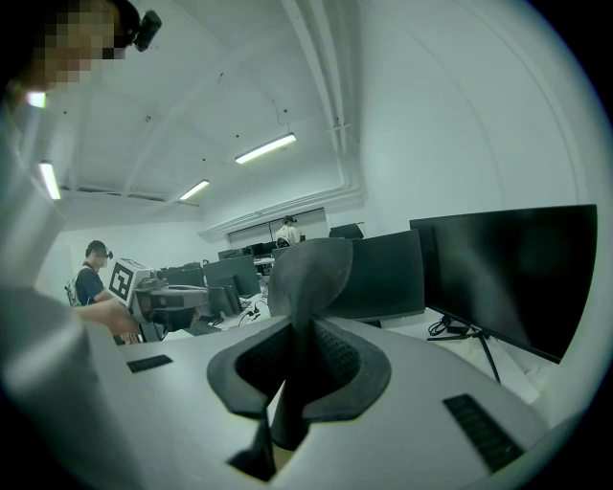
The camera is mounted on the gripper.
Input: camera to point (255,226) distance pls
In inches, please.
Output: 161.4
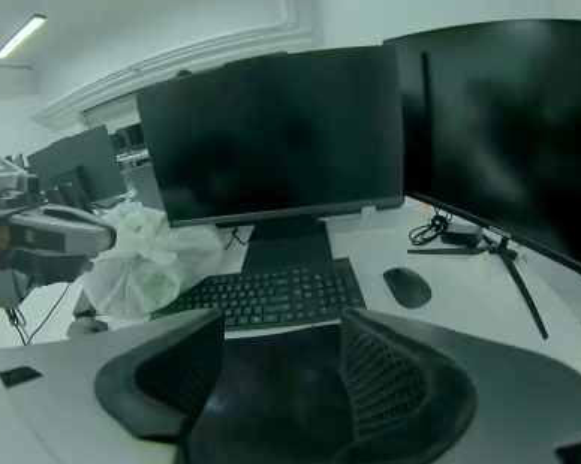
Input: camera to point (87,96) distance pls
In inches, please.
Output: 94.5
